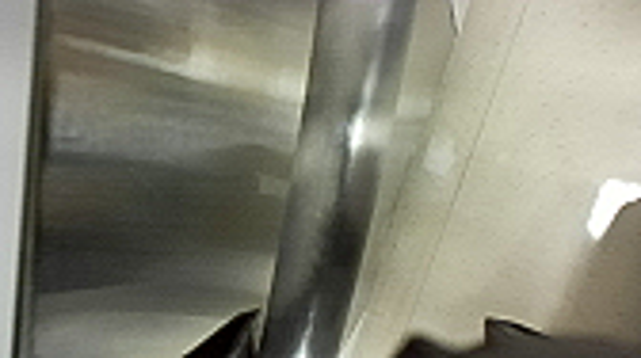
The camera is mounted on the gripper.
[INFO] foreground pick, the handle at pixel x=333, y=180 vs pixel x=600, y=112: the handle at pixel x=333, y=180
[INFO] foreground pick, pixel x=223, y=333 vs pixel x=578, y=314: pixel x=223, y=333
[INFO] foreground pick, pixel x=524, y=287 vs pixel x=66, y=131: pixel x=66, y=131
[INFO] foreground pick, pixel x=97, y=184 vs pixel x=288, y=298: pixel x=288, y=298
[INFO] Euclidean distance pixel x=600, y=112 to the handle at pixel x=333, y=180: 817 millimeters
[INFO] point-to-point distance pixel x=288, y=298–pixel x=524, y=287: 819 millimeters
